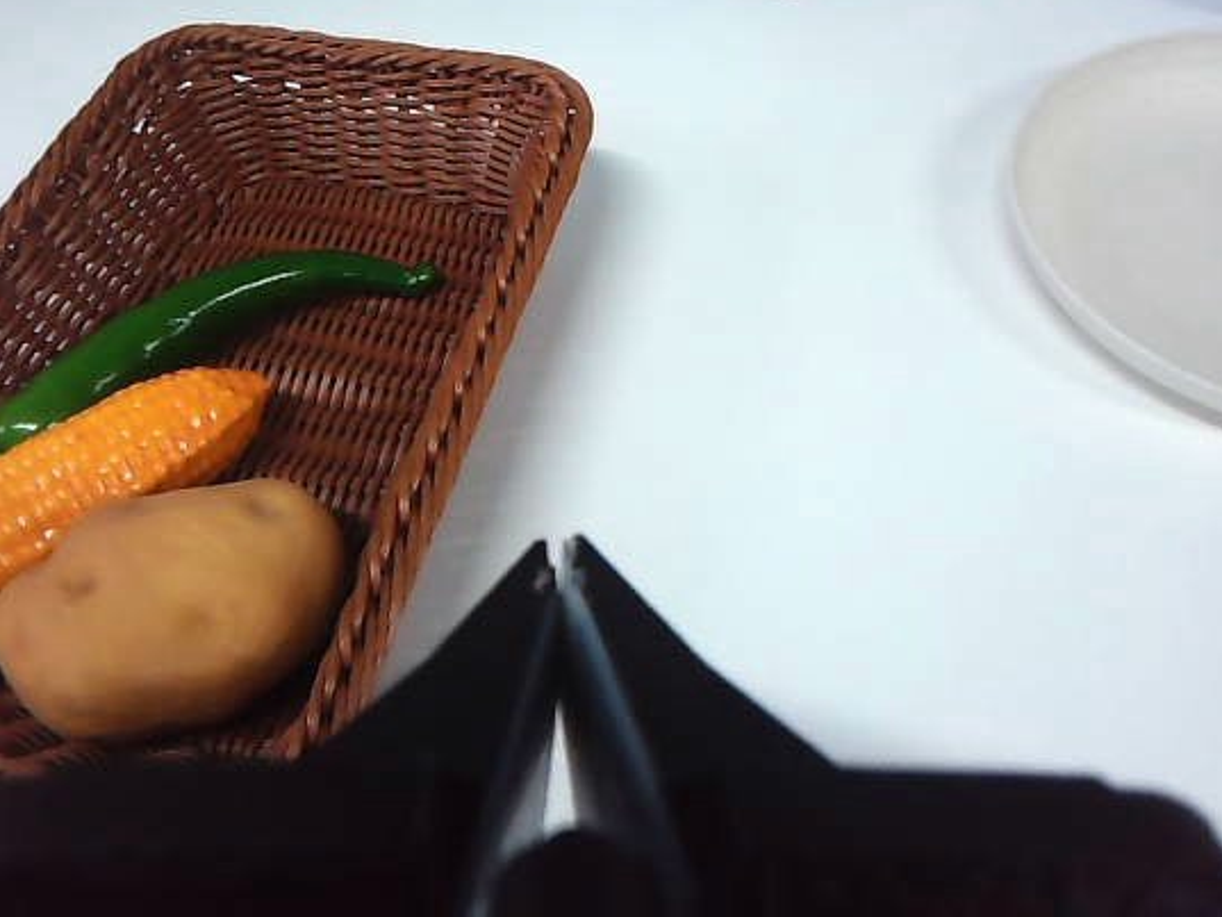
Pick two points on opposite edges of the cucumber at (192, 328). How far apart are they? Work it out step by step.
True size ≈ 13.7 cm
Endpoints: (2, 400), (381, 258)
Size in pixels = √((381 - 2)² + (400 - 258)²) = 405 px
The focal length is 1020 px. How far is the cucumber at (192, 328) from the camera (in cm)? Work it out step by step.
Depth = focal length × true size / size in pixels = 1020 × 13.7 / 405 = 34.5 cm
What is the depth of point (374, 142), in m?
0.427
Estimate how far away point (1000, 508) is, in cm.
34.1
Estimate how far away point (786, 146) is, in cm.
45.7
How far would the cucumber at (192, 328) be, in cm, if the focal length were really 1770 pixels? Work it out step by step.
Depth = focal length × true size / size in pixels = 1770 × 13.7 / 405 = 59.9 cm
